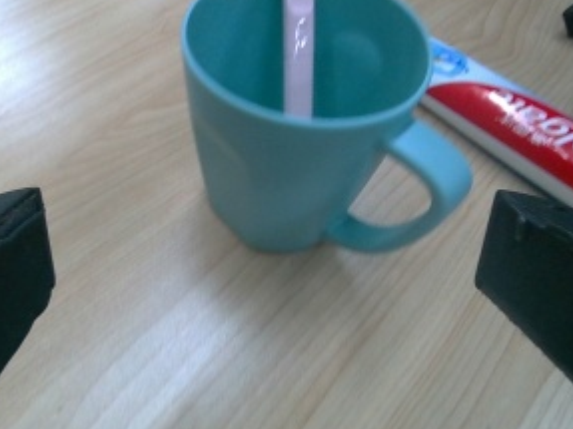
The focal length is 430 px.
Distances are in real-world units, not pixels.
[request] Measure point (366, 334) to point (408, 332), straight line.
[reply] 2.0 cm
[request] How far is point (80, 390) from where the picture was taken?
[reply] 17.2 cm
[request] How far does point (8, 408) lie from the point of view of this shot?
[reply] 16.4 cm
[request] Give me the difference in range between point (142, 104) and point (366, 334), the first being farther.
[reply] 5.5 cm
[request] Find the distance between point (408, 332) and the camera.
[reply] 20.6 cm
